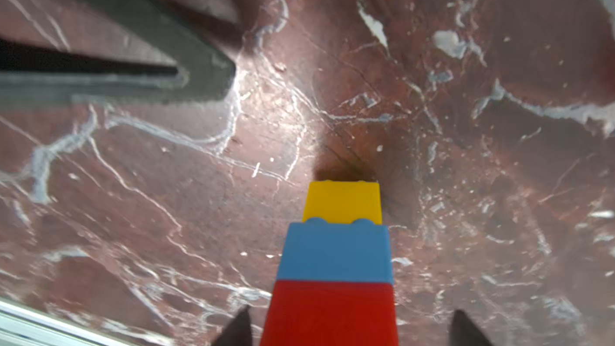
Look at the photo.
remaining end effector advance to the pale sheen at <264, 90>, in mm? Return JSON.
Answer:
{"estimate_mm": 53}
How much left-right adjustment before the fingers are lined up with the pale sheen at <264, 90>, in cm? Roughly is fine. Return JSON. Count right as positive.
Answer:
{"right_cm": -3}
